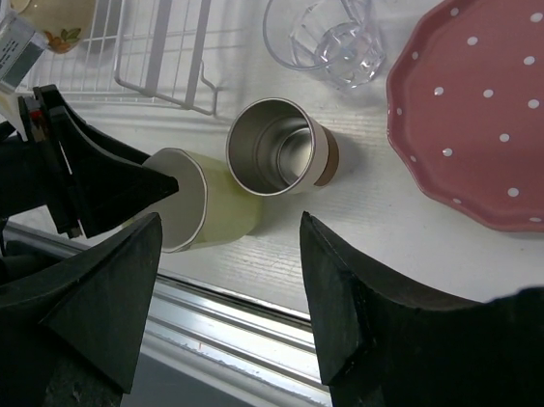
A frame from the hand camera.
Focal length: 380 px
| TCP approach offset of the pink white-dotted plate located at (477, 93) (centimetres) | 15.4 |
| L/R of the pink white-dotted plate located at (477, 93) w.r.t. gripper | right |
